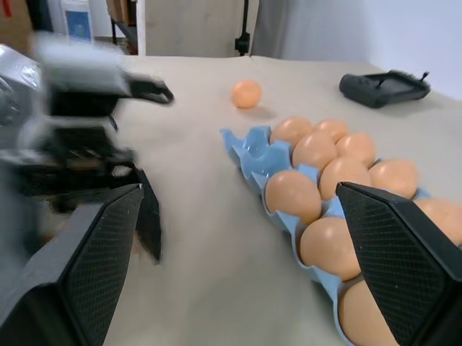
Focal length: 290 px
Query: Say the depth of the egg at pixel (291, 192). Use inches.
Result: Maybe 8.8 in.
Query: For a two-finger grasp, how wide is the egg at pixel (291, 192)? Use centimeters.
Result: 4.4 cm or so.
